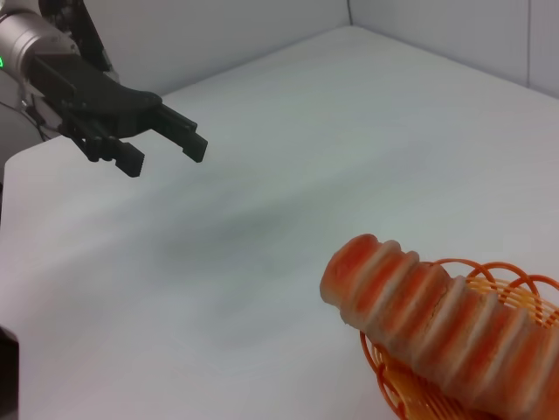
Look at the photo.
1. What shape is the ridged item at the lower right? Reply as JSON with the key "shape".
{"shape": "elongated, roughly cylindrical"}
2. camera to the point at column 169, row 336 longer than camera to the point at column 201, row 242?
no
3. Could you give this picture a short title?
Robot Gripper and a Basket
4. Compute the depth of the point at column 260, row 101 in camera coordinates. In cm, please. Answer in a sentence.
The point at column 260, row 101 is at a depth of 80 centimetres.
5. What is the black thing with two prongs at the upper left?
A robot gripper
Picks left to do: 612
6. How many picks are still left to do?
There are 612 picks left to do.
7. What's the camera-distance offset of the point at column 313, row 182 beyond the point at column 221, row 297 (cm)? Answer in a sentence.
Subtracting the depth of the point at column 221, row 297 from that of the point at column 313, row 182 gives 10 centimetres.
